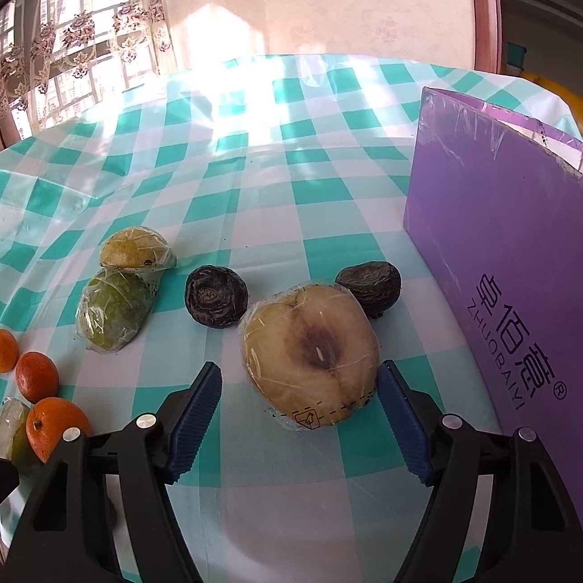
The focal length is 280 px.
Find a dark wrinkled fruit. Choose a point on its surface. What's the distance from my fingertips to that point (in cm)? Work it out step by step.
Where the fingertips would meet: pixel (300, 373), depth ≈ 12.9 cm
Dark wrinkled fruit: pixel (215, 294), depth ≈ 15.4 cm
Forward = object depth - fingertip depth = 15.4 - 12.9 = 2.5 cm
Right of the fingertips ≈ -4.9 cm
Down from the fingertips ≈ -3.8 cm
Total distance = √(forward² + right² + down²) = √(2.5² + (-4.9)² + (-3.8)²) = 6.7 cm
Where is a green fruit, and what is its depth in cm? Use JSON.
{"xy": [115, 302], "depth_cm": 15.0}
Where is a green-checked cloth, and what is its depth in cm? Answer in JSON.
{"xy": [272, 168], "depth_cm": 32.1}
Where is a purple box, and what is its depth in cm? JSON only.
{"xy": [529, 288], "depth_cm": 7.7}
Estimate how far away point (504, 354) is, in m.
0.098
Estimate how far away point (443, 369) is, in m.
0.134
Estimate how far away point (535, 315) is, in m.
0.076
